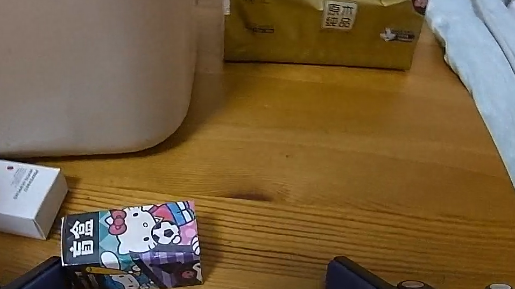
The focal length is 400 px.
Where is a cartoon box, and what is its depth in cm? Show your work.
Position in the image: (143, 247)
Edges: (62, 258), (199, 241)
Span in the image = sqrt((199 - 62)**2 + (258 - 241)**2) = 138 px
True span ~ 4.9 cm
Distance from the camera = focal length * true span / span in the image = 400 * 4.9 / 138 = 14.2 cm
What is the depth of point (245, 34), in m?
0.235
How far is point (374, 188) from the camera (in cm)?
18.4
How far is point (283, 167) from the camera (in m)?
0.194
